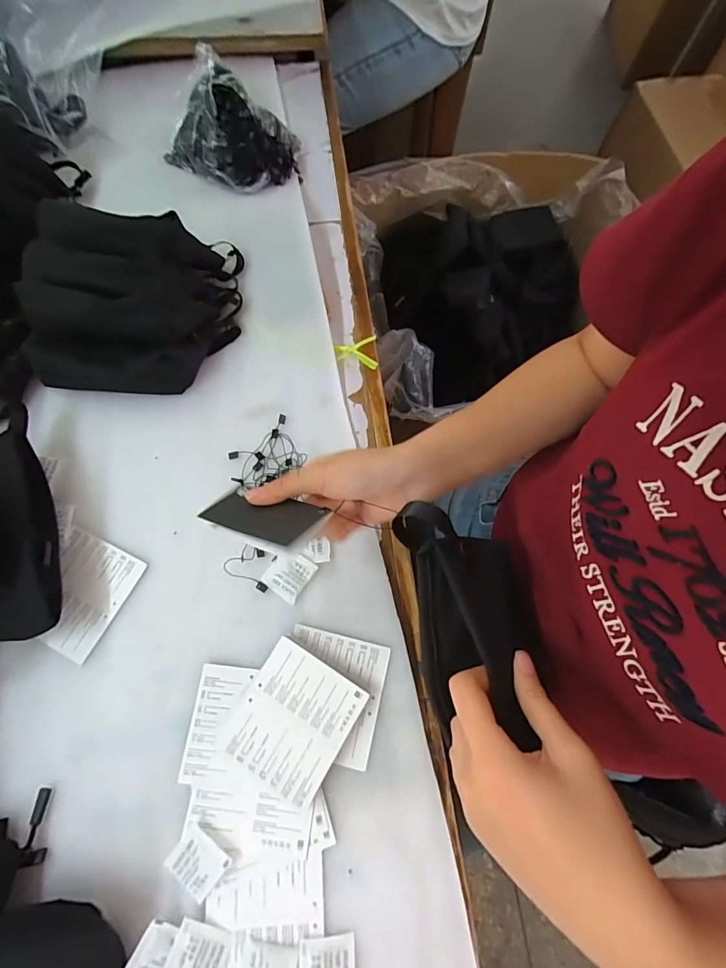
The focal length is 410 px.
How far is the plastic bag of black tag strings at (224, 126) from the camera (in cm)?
52.2
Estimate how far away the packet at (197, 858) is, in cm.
32.1
